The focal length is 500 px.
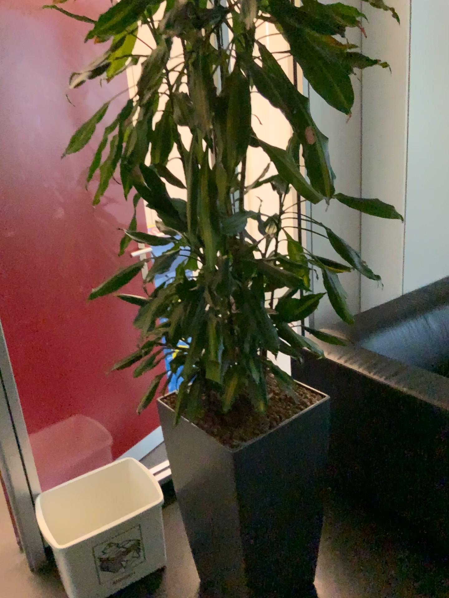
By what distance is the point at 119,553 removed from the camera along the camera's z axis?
5.77ft

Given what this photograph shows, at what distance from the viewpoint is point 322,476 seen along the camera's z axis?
164 centimetres

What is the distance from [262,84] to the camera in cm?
102

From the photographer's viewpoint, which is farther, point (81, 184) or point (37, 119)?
point (81, 184)

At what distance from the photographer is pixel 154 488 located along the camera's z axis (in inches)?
77.5

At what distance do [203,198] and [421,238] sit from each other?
1837 mm

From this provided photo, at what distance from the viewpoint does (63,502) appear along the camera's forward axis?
1925mm

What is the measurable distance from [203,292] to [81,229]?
110 centimetres

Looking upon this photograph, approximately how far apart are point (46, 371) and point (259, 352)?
1.05 meters

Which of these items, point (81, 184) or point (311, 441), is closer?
point (311, 441)

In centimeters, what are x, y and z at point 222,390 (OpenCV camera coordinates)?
(0, 26, 135)

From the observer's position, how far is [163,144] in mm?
1264

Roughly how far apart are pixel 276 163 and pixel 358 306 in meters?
1.66

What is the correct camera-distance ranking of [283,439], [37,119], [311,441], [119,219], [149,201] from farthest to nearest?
[119,219], [37,119], [311,441], [283,439], [149,201]

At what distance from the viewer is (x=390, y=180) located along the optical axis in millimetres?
2480

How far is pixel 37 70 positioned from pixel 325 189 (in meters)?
1.35

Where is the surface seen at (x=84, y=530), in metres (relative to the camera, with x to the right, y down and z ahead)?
(-0.54, 0.93, 1.95)

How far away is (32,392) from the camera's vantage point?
1956mm

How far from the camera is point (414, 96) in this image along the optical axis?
2377mm

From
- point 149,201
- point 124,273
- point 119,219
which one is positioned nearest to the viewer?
point 124,273

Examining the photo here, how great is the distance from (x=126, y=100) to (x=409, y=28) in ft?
5.60

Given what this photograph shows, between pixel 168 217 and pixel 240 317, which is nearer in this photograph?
pixel 240 317

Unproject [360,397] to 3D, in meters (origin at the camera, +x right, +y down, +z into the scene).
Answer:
(0.52, 0.40, 1.90)
